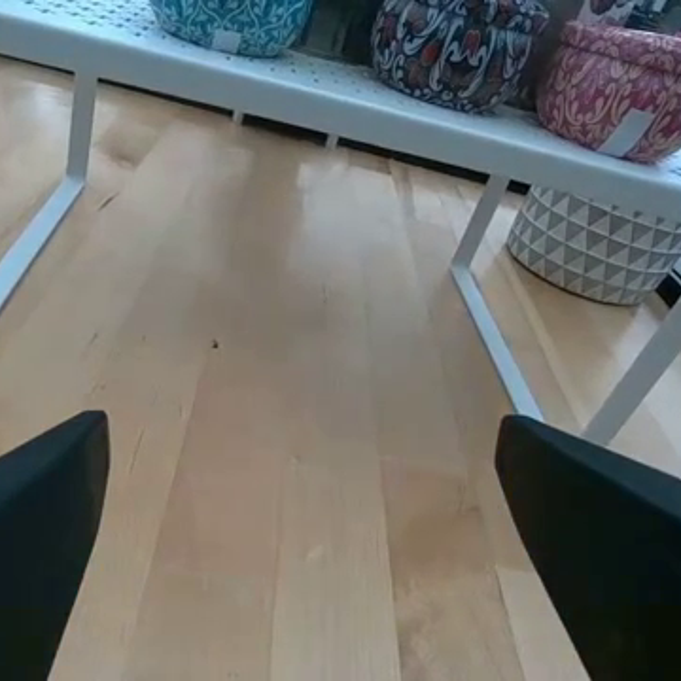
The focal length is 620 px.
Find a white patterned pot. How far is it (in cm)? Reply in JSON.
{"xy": [602, 248], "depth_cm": 47.9}
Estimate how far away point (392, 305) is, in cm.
42.0
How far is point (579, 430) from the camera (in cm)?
35.8
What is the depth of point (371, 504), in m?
0.273
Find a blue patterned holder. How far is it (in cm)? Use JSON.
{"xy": [237, 36], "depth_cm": 21.2}
